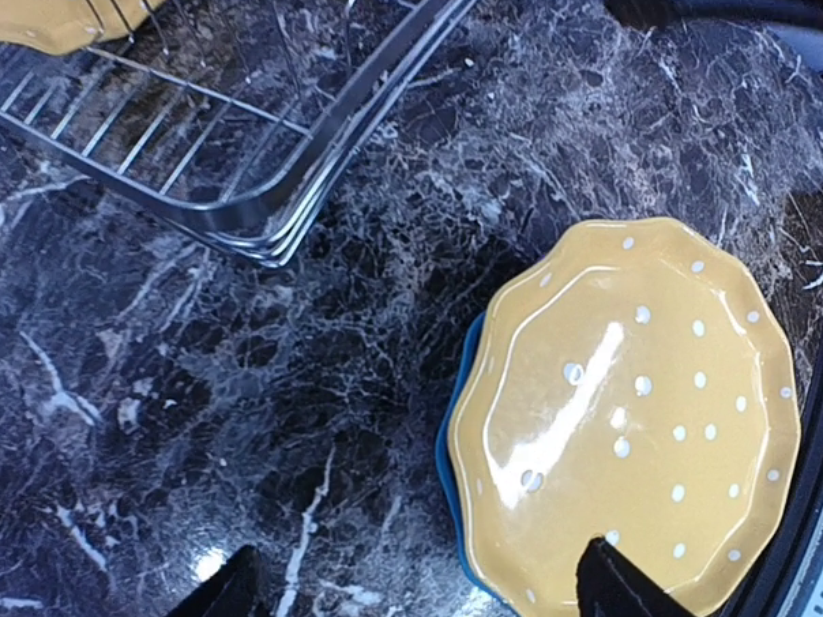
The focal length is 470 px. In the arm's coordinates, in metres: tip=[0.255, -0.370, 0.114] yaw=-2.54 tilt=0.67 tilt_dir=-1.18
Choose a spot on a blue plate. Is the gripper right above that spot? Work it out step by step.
Blue plate: pixel (444, 473)
Where the gripper would land: (384, 501)
Gap right in the picture ≈ 0.021 m
Gap up in the picture ≈ 0.015 m
Picture right, in the arm's axes = (cos(yaw), sin(yaw)) = (cos(-2.54), sin(-2.54)) = (-0.824, -0.566)
Picture up, in the arm's axes = (-sin(yaw), cos(yaw)) = (0.566, -0.824)
Move = gap right × picture right + gap up × picture up = 0.021 × (-0.824, -0.566) + 0.015 × (0.566, -0.824) = (-0.009, -0.024) m
Target = tip + move = (0.255, -0.370) + (-0.009, -0.024) = (0.246, -0.394) m
Length of the move = √((-0.009)² + (-0.024)²) = 0.026 m
Lined up (within 0.02 m)? 0.026 ≥ 0.02, so no
